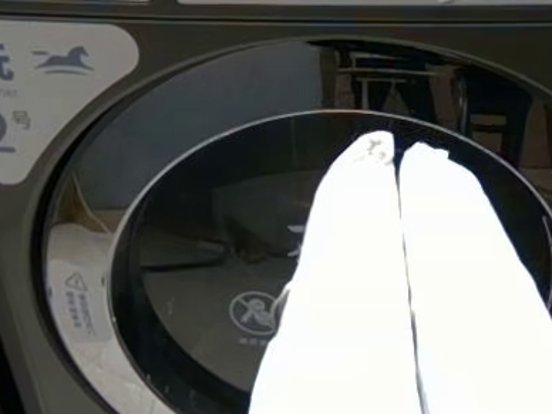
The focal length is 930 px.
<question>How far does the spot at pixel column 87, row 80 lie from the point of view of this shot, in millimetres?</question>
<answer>707mm</answer>
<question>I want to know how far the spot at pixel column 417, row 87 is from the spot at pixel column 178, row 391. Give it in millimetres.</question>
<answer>411mm</answer>
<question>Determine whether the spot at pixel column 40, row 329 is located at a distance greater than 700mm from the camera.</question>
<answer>yes</answer>
